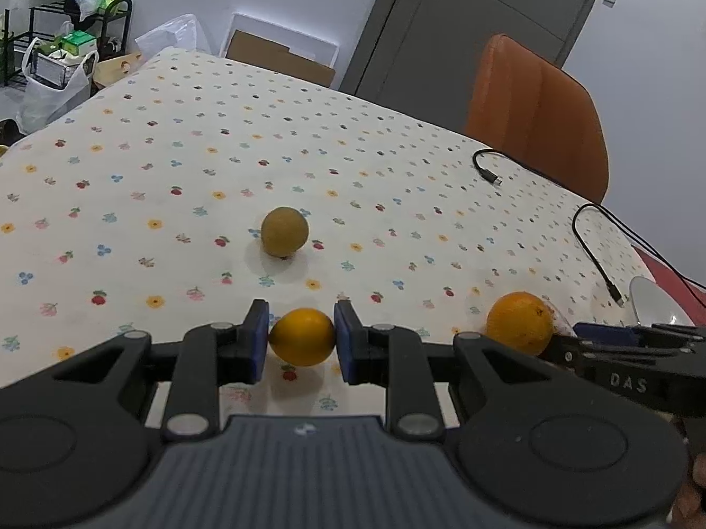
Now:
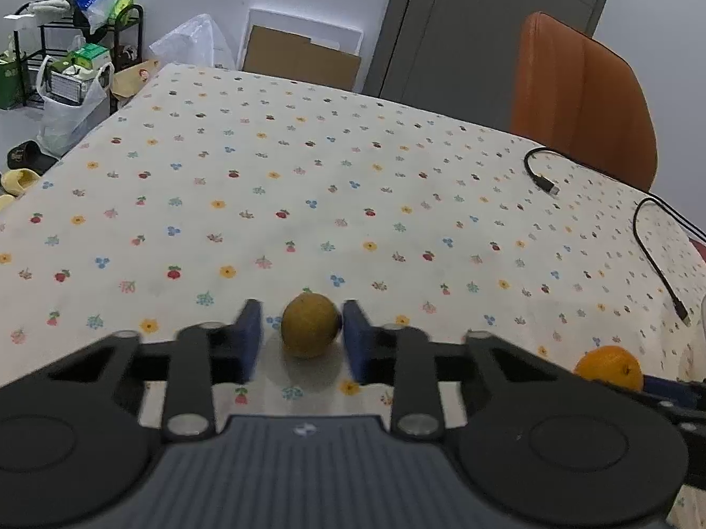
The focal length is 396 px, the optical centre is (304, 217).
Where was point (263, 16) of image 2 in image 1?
[246, 21]
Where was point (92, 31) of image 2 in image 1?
[82, 18]
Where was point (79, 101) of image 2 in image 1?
[62, 85]
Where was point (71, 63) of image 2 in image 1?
[58, 47]
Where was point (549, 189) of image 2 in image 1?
[493, 180]
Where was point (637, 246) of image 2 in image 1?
[574, 237]
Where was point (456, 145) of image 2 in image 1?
[412, 137]
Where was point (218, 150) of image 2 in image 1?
[212, 114]
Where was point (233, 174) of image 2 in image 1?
[224, 132]
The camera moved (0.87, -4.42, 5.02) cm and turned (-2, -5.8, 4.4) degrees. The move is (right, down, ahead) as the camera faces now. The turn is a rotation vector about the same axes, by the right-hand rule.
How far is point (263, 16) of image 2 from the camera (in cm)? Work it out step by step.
In image 1: (246, 21)
Lens distortion: too large to triangulate
Estimated depth ≈ 139.1 cm
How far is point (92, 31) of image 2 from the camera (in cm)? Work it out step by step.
In image 1: (82, 18)
Lens distortion: too large to triangulate
Estimated depth ≈ 127.6 cm
